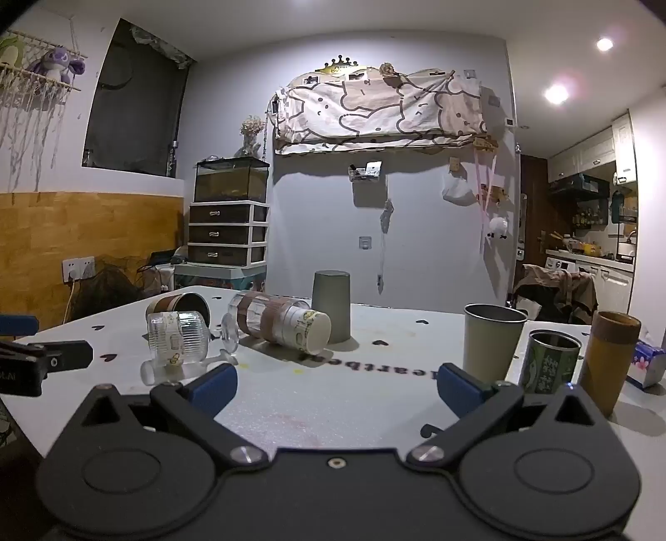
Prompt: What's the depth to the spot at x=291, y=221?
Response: 1.4 m

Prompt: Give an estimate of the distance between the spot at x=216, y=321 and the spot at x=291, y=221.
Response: 0.9 m

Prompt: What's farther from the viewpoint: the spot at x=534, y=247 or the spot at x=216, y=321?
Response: the spot at x=534, y=247

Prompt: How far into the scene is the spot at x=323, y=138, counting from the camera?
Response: 1.3 m

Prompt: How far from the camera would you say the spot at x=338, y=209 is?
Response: 1.4 m

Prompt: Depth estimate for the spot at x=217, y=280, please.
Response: 1.2 m

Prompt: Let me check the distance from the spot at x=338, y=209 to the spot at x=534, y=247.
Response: 2.7 m

